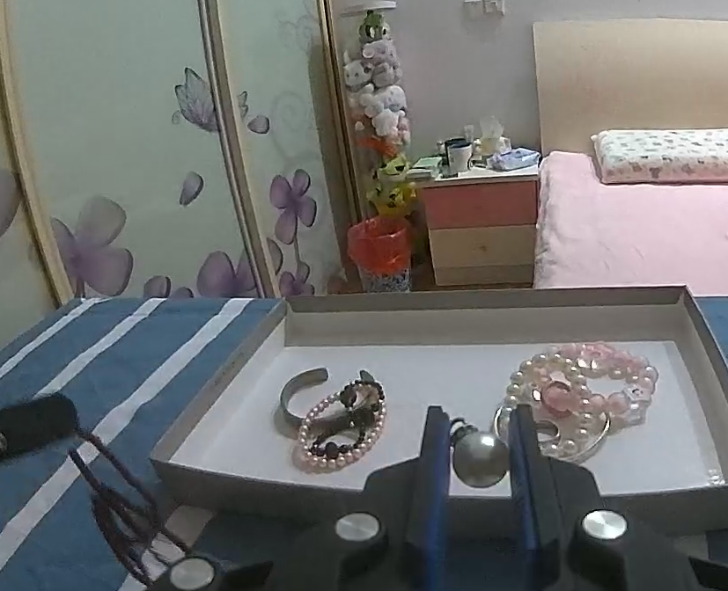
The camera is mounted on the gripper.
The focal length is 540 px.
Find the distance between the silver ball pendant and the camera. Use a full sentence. In camera coordinates, the silver ball pendant has a depth of 0.11 meters.
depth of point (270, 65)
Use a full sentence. From the lens, point (270, 65) is about 1.71 meters away.
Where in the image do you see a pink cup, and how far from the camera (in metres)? I can't see the pink cup here.
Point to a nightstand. (482, 229)
